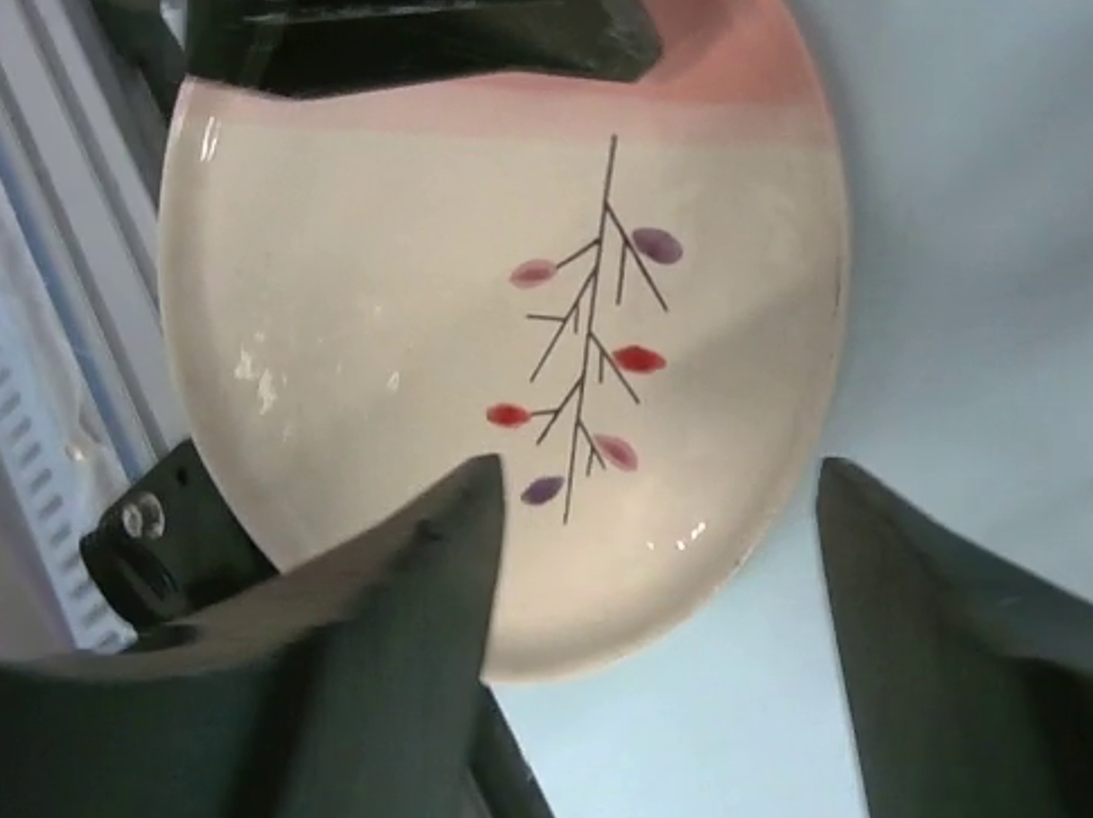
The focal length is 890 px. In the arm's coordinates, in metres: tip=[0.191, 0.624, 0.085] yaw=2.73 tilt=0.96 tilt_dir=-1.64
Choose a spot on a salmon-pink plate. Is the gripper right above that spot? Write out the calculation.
Salmon-pink plate: pixel (569, 278)
Where the gripper would land: (755, 439)
Gap right in the image ≈ -0.046 m
Gap up in the image ≈ 0.036 m
Image right, in the arm's axes = (cos(yaw), sin(yaw)) = (cos(2.73), sin(2.73)) = (-0.916, 0.400)
Image up, in the arm's axes = (-sin(yaw), cos(yaw)) = (-0.400, -0.916)
Move = gap right · image right + gap up · image up = -0.046 · (-0.916, 0.400) + 0.036 · (-0.400, -0.916) = (0.028, -0.051) m
Target = tip + move = (0.191, 0.624) + (0.028, -0.051) = (0.219, 0.573) m
Distance to move = √(0.028² + (-0.051)²) = 0.058 m
Lined up (within 0.02 m)? 0.058 ≥ 0.02, so no
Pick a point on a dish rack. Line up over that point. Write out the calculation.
Dish rack: pixel (48, 427)
Where the gripper would land: (755, 439)
Gap right in the image ≈ -0.275 m
Gap up in the image ≈ -0.008 m
Image right, in the arm's axes = (cos(yaw), sin(yaw)) = (cos(2.73), sin(2.73)) = (-0.916, 0.400)
Image up, in the arm's axes = (-sin(yaw), cos(yaw)) = (-0.400, -0.916)
Move = gap right · image right + gap up · image up = -0.275 · (-0.916, 0.400) + (-0.008) · (-0.400, -0.916) = (0.255, -0.103) m
Target = tip + move = (0.191, 0.624) + (0.255, -0.103) = (0.446, 0.521) m
Distance to move = √(0.255² + (-0.103)²) = 0.275 m
Lined up before moving (within 0.02 m)? 0.275 ≥ 0.02, so no
